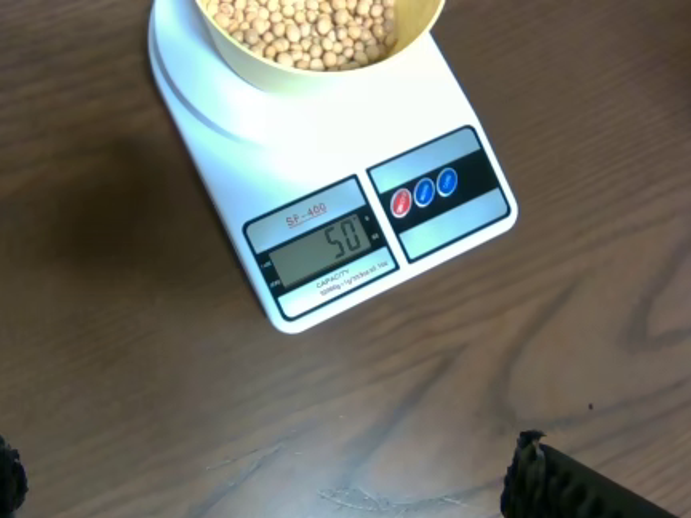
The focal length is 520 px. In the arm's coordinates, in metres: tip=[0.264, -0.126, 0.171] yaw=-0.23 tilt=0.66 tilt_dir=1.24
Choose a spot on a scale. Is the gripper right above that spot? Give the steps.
Scale: pixel (355, 183)
Where the gripper would land: (239, 422)
Gap right in the image ≈ 0.057 m
Gap up in the image ≈ 0.124 m
Image right, in the arm's axes = (cos(yaw), sin(yaw)) = (cos(-0.23), sin(-0.23)) = (0.974, -0.228)
Image up, in the arm's axes = (-sin(yaw), cos(yaw)) = (0.228, 0.974)
Move = gap right × image right + gap up × image up = 0.057 × (0.974, -0.228) + 0.124 × (0.228, 0.974) = (0.084, 0.108) m
Goal = tip + move = (0.264, -0.126) + (0.084, 0.108) = (0.348, -0.018) m
Length of the move = √(0.084² + 0.108²) = 0.137 m
Lined up (within 0.02 m)? 0.137 ≥ 0.02, so no
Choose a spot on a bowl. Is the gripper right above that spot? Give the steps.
Bowl: pixel (277, 79)
Where the gripper would land: (239, 422)
Gap right in the image ≈ 0.011 m
Gap up in the image ≈ 0.149 m
Image right, in the arm's axes = (cos(yaw), sin(yaw)) = (cos(-0.23), sin(-0.23)) = (0.974, -0.228)
Image up, in the arm's axes = (-sin(yaw), cos(yaw)) = (0.228, 0.974)
Move = gap right × image right + gap up × image up = 0.011 × (0.974, -0.228) + 0.149 × (0.228, 0.974) = (0.045, 0.143) m
Goal = tip + move = (0.264, -0.126) + (0.045, 0.143) = (0.309, 0.017) m
Length of the move = √(0.045² + 0.143²) = 0.150 m
Lined up (within 0.02 m)? 0.150 ≥ 0.02, so no
